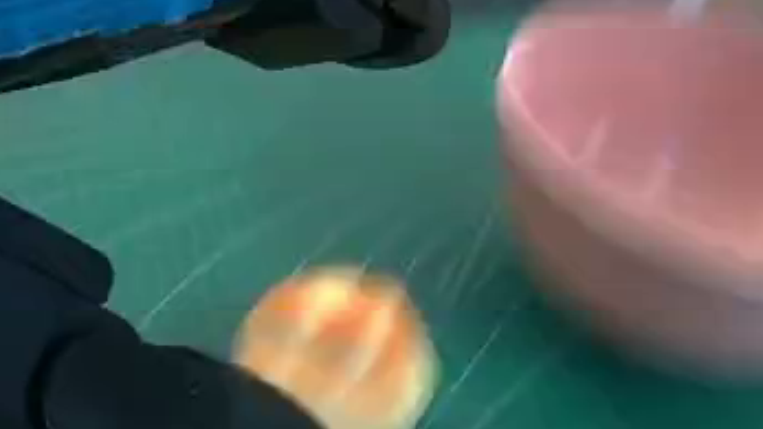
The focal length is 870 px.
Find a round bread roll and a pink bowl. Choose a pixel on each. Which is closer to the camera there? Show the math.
Round bread roll: at (335, 337), depth ≈ 31.2 cm
Pink bowl: at (746, 190), depth ≈ 41.2 cm
Depths: 31.2 < 41.2
Answer: round bread roll
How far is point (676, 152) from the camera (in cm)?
42.7
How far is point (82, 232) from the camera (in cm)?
41.6
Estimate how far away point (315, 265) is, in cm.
40.7
